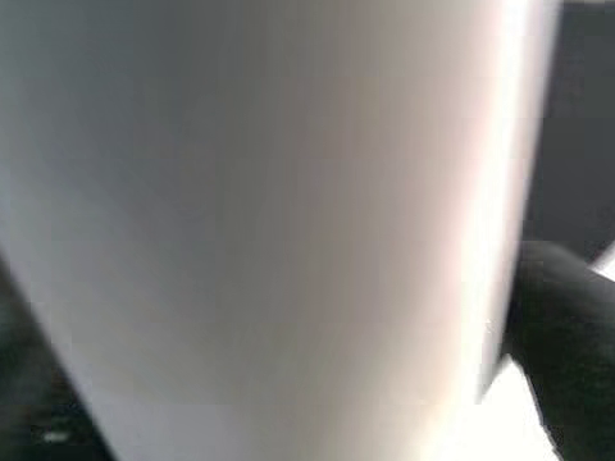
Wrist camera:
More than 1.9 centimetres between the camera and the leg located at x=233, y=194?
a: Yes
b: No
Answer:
a
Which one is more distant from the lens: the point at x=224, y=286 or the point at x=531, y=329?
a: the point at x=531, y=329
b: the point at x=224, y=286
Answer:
a
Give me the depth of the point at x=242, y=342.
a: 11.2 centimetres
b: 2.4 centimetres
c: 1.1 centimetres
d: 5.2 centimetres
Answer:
d
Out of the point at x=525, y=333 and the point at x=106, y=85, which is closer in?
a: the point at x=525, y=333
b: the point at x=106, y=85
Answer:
b
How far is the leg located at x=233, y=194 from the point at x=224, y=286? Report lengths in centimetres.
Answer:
1.0 centimetres
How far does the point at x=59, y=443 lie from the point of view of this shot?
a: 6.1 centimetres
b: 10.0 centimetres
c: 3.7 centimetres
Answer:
a
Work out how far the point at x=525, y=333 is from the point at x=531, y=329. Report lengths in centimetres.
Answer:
0.1 centimetres
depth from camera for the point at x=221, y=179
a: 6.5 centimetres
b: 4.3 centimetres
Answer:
b
